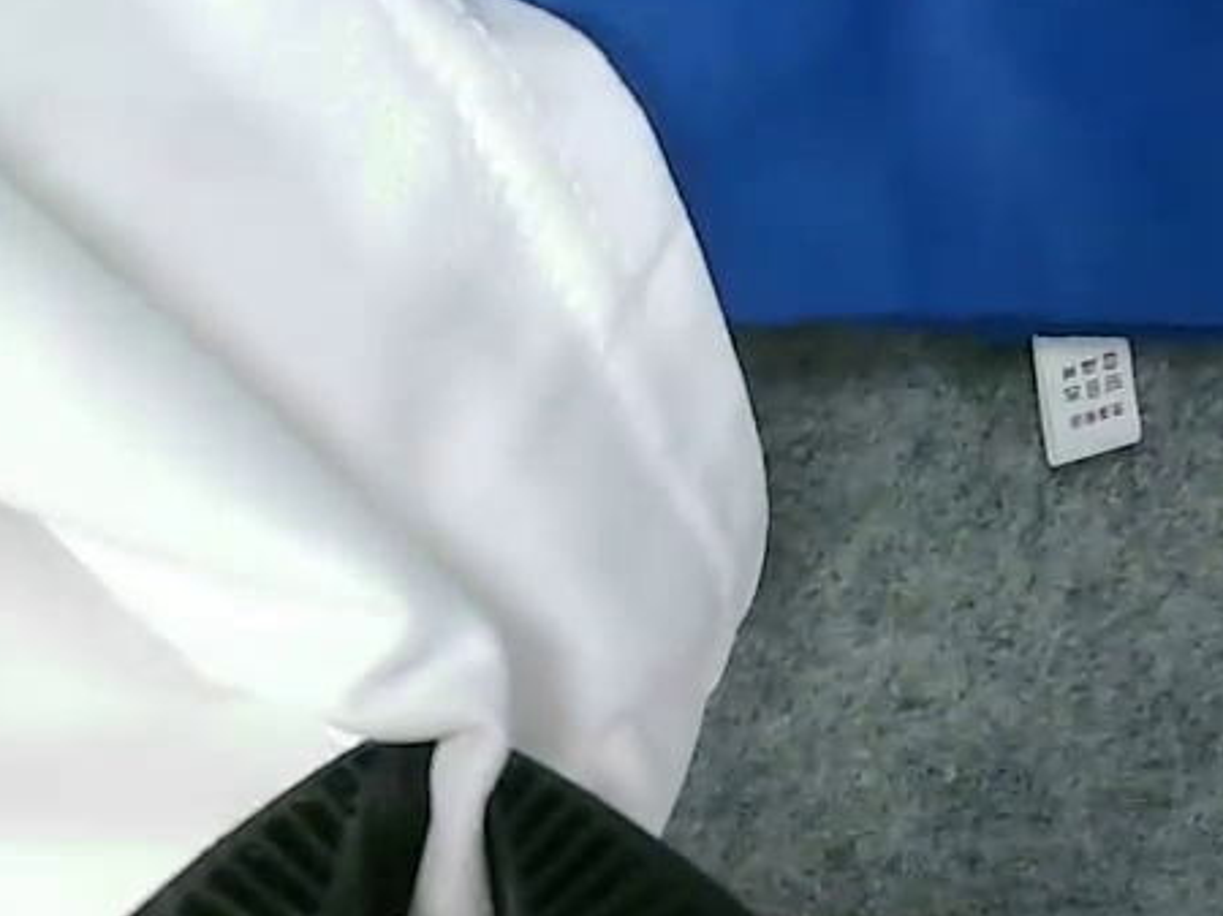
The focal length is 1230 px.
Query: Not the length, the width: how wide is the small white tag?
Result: 0.5 inches.
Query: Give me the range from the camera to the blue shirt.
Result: 6.0 inches.
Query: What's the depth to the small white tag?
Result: 6.9 inches.
